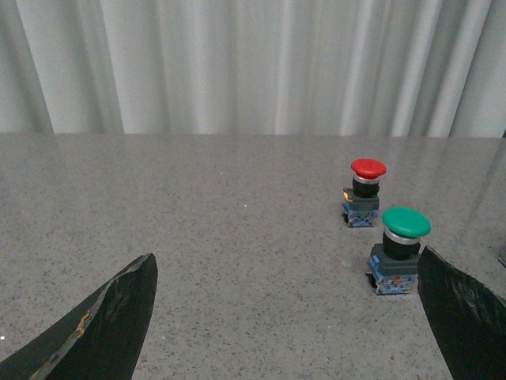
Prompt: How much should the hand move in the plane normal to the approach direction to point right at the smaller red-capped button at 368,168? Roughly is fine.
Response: 12 cm to the right, then 8 cm down

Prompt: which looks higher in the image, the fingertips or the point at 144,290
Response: the fingertips

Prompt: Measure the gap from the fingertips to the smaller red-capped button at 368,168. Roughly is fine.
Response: 28 cm

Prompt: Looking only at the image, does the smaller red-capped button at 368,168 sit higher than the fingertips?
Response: yes

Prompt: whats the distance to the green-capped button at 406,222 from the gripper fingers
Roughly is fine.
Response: 20 cm

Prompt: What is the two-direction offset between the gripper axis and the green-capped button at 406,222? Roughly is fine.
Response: 12 cm to the right, then 8 cm down

